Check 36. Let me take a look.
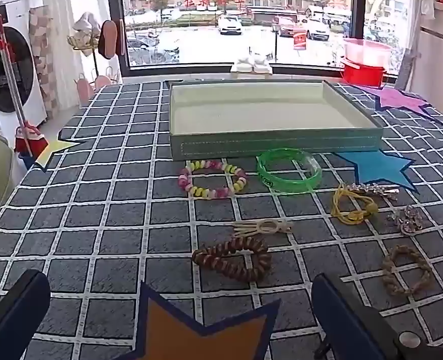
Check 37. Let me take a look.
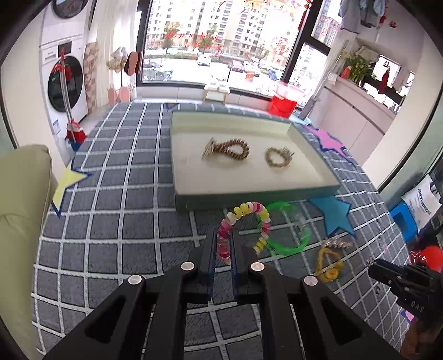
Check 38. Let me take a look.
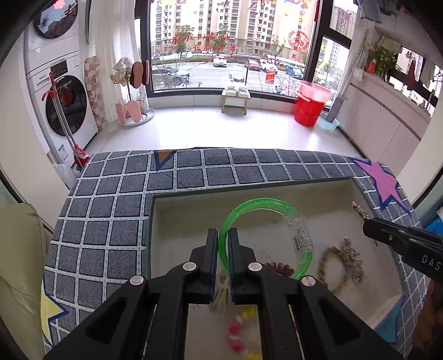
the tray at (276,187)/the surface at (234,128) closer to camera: The tray at (276,187).
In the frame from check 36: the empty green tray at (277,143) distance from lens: 0.375 m.
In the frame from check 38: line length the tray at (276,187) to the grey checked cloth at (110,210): 0.214 m.
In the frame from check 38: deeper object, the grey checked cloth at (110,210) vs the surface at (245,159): The surface at (245,159).
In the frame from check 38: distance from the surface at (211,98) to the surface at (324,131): 1.280 m.
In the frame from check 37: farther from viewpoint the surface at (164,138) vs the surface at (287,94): The surface at (287,94).
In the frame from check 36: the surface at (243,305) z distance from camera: 0.213 m.
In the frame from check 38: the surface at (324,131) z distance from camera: 1.579 m.
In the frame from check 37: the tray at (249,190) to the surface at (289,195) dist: 0.070 m.
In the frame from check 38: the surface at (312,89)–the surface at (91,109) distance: 2.083 m.
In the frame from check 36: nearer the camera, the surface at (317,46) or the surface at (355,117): The surface at (355,117).
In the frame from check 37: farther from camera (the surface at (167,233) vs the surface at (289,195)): The surface at (289,195).
